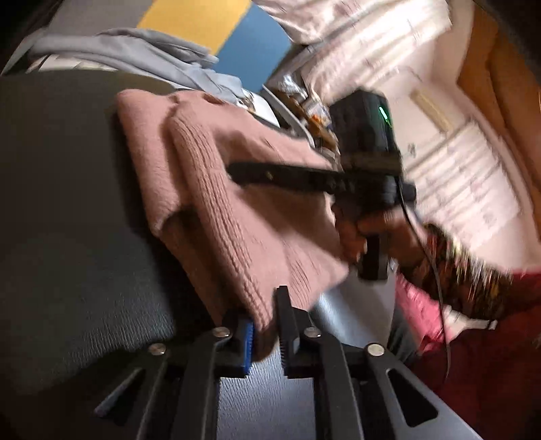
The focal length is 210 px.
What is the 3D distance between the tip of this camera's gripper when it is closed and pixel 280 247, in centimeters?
3.6

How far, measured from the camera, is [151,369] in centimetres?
5.5

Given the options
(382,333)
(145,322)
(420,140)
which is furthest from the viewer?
(420,140)

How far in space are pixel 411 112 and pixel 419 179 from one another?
1088 mm

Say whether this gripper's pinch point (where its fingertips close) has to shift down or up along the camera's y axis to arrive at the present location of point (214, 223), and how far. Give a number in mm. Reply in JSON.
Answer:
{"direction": "up", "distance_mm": 41}

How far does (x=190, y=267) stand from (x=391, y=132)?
0.191 metres

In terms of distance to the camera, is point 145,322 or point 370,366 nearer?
point 370,366

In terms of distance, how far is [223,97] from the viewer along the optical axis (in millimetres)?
559

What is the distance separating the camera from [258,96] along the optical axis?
2.833 ft

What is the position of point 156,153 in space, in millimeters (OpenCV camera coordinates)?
(-74, -55, 117)

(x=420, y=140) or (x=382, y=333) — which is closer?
(x=382, y=333)

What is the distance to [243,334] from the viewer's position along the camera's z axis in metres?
0.081

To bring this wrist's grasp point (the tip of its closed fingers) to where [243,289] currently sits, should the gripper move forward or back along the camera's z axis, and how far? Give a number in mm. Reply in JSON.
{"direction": "back", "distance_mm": 31}

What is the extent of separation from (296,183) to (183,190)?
8.1 centimetres

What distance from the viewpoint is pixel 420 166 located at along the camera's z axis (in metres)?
2.397

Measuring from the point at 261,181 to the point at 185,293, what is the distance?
0.104m

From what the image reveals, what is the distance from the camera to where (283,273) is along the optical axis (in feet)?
0.442

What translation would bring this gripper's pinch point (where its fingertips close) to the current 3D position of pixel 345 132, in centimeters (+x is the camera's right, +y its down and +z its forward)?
(8.2, -14.1, 5.4)

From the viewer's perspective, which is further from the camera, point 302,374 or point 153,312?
point 153,312

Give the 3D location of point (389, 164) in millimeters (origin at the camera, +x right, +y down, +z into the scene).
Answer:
(106, -62, 150)

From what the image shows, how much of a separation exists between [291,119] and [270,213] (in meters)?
0.918

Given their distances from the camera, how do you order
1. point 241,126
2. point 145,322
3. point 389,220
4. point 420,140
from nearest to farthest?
1. point 145,322
2. point 389,220
3. point 241,126
4. point 420,140

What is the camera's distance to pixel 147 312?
0.091 m

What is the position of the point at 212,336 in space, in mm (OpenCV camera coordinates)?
(-22, 41, 76)

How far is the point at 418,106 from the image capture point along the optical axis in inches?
83.67

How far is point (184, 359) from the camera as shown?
2.59 inches

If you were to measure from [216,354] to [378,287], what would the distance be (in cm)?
41.4
